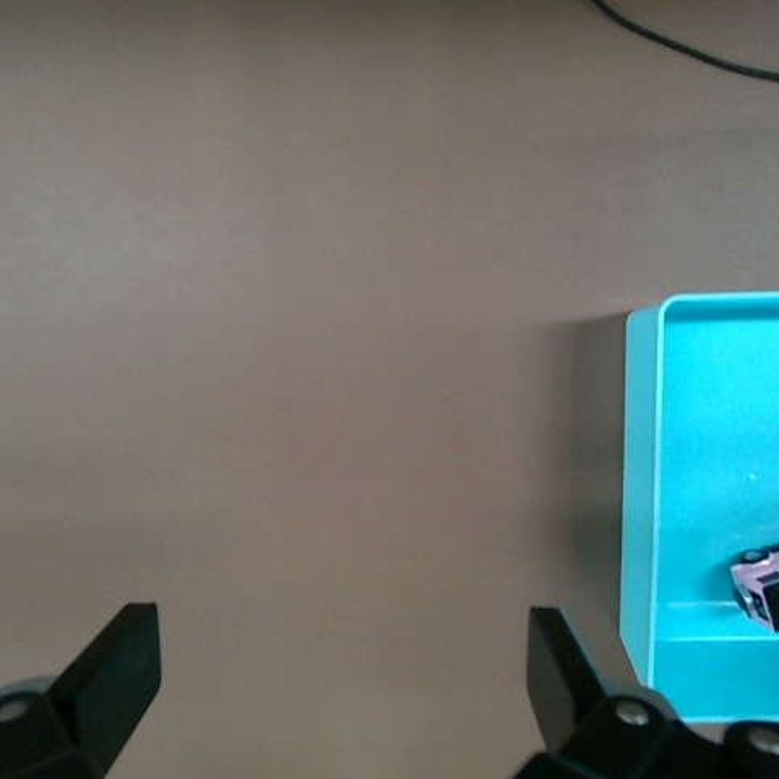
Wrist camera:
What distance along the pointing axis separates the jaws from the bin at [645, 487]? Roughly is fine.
About 29 centimetres
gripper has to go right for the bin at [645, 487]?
Yes
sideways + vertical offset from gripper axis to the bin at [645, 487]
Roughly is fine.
20 centimetres right / 4 centimetres down
